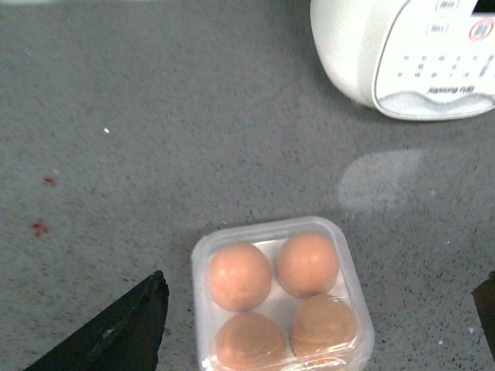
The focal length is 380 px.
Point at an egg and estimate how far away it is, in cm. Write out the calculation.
Location: (241, 268)
Edges: (240, 243), (240, 310)
Apparent size = 310 − 243 = 67 px
True size ≈ 4.0 cm
Depth = focal length × true size ÷ apparent size = 380 × 4.0 ÷ 67 = 22.7 cm
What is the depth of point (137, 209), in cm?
31.1
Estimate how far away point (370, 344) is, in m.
0.211
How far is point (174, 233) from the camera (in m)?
0.300
